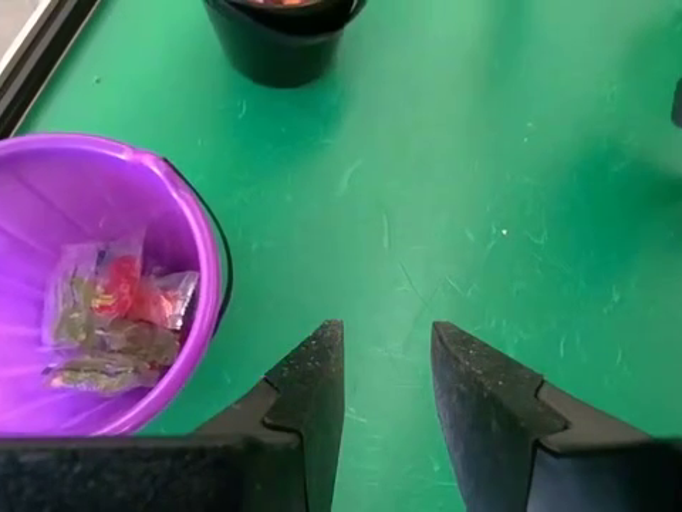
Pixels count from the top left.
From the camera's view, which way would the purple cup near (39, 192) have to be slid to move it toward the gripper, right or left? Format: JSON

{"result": "right"}

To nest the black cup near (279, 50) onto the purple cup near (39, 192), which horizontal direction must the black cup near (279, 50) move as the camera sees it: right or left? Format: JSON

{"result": "left"}

